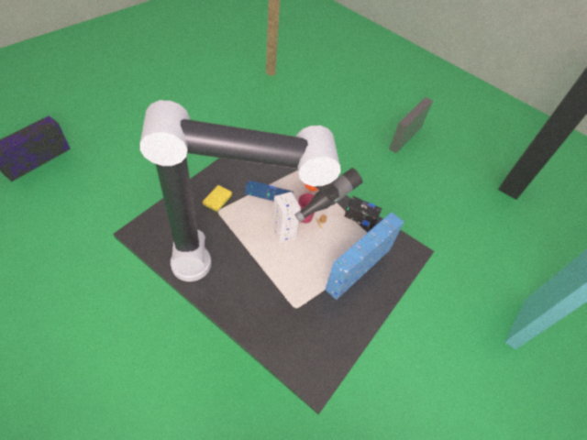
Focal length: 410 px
Is the gap between the camera and the box seen at column 362, row 255 smaller than 3 metres? Return a boolean.

True

If you measured straight from the box seen at column 362, row 255 to the spot at column 352, row 278 with a ruler, what would you get? Round it.

~0.1 metres

how about the sponge seen at column 217, row 198, is it farther than 2.2 metres from the camera
Return a boolean.

False

quick q: the spot at column 367, row 183 under 2.3 metres from the cam? Return a boolean.

False

Could you tell me how far apart the sponge seen at column 217, row 198 and the spot at column 418, row 290 really are? Round it.

~1.4 metres

